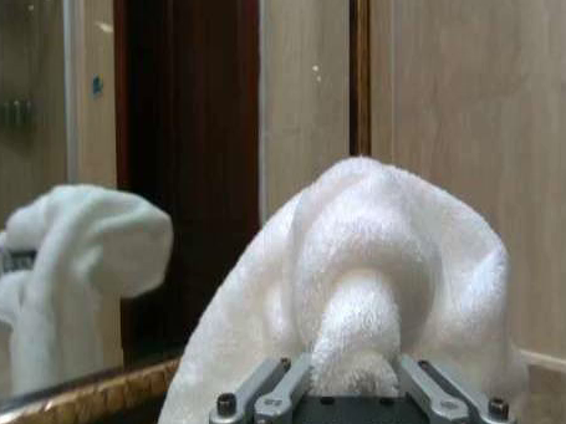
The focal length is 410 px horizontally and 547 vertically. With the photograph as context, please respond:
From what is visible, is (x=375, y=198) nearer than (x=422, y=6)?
Yes

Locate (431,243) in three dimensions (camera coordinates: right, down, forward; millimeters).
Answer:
(75, 12, 198)

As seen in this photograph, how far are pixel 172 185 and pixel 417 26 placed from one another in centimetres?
84.1

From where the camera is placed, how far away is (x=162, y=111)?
129.3 cm

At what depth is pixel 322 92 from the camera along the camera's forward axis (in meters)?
0.758

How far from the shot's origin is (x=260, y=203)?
86.9cm

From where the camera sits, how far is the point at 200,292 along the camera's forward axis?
1095mm

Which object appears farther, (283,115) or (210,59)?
(210,59)

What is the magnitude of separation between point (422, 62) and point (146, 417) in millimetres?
538

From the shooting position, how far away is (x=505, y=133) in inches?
21.29

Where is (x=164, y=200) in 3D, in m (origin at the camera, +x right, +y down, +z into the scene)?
(-0.348, -0.026, 1.259)

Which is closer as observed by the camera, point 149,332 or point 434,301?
point 434,301

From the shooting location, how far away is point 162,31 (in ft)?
4.202

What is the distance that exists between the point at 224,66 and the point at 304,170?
0.373 metres

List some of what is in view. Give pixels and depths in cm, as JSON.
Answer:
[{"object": "towel", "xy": [360, 264], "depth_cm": 17.3}]

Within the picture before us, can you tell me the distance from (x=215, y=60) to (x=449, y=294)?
975 mm

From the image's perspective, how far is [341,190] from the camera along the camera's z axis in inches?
7.75

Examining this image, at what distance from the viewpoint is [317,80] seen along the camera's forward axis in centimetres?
76.9
